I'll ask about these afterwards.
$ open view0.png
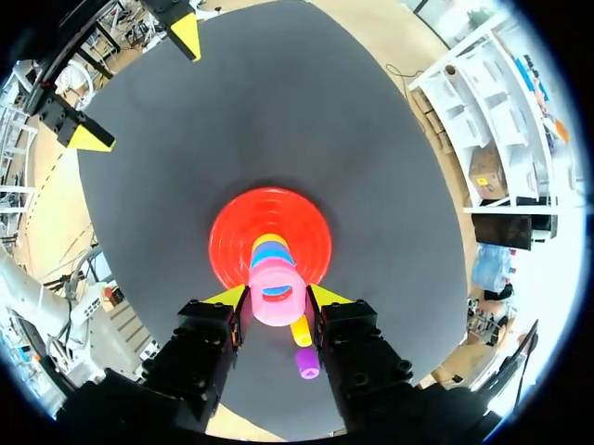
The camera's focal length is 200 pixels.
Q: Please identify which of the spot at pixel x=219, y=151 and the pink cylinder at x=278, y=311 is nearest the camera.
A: the pink cylinder at x=278, y=311
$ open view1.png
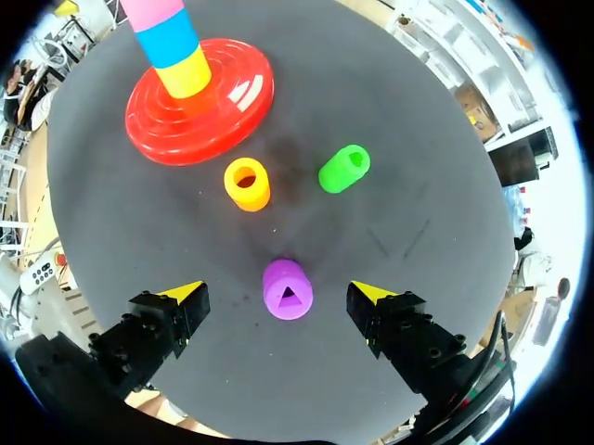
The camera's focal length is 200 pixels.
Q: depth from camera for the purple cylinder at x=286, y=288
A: approx. 5 in
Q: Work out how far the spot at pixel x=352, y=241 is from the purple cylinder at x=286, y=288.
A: approx. 3 in
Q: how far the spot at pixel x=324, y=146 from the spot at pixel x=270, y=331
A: approx. 7 in
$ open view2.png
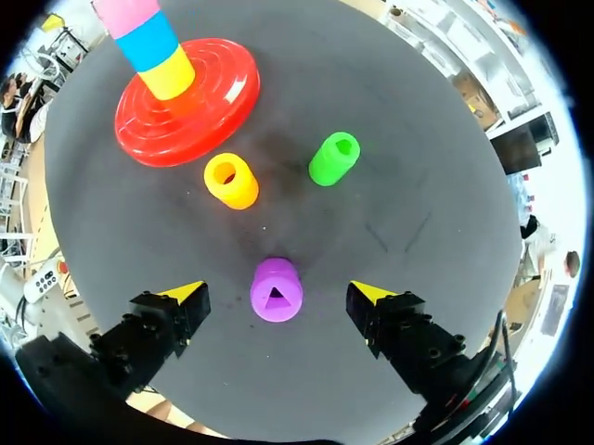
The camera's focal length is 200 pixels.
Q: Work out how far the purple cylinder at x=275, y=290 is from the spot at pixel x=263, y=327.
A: approx. 3 in
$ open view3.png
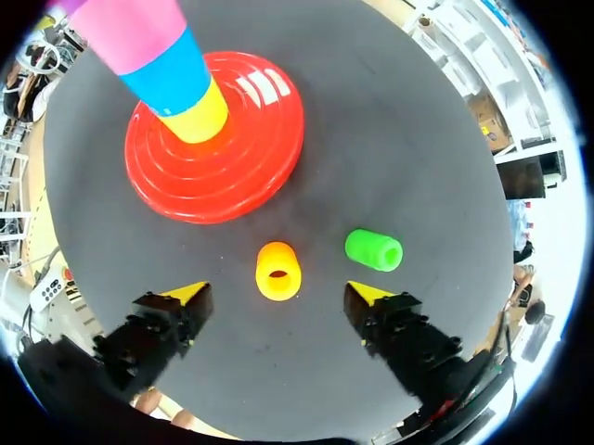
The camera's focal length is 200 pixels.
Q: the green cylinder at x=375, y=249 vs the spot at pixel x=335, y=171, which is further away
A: the spot at pixel x=335, y=171
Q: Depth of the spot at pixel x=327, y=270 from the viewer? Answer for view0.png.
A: approx. 11 in
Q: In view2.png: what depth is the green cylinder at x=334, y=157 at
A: approx. 5 in
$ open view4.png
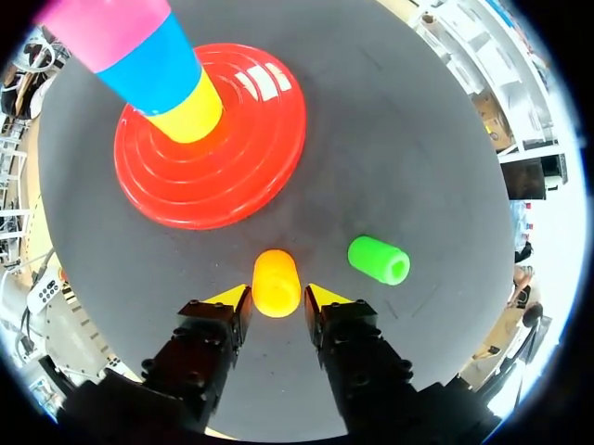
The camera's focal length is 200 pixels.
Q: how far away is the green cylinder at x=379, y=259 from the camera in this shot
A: approx. 5 in
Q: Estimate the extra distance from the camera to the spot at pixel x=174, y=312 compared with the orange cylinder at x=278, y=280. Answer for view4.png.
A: approx. 2 in
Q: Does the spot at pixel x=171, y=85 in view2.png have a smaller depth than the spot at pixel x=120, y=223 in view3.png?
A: yes
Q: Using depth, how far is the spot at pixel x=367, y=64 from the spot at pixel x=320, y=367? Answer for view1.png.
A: approx. 15 in
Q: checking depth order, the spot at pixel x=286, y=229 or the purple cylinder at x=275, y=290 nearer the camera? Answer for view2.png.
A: the purple cylinder at x=275, y=290
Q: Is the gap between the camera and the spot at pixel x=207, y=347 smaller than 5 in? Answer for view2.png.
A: no
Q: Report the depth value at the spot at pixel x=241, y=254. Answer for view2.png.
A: approx. 6 in
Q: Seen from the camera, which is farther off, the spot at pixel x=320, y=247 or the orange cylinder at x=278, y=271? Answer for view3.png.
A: the spot at pixel x=320, y=247
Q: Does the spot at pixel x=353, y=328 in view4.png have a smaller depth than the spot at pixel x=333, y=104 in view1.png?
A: yes
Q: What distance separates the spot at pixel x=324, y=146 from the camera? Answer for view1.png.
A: approx. 7 in
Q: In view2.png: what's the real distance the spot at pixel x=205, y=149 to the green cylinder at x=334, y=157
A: approx. 4 in
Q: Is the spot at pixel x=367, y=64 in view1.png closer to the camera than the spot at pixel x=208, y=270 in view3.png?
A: no
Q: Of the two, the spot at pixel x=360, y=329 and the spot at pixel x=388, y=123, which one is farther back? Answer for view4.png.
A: the spot at pixel x=388, y=123
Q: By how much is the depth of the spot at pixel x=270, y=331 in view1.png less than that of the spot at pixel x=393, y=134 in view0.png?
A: 5 in
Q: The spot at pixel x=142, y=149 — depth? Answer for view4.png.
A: approx. 5 in
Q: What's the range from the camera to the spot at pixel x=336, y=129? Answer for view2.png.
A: approx. 7 in
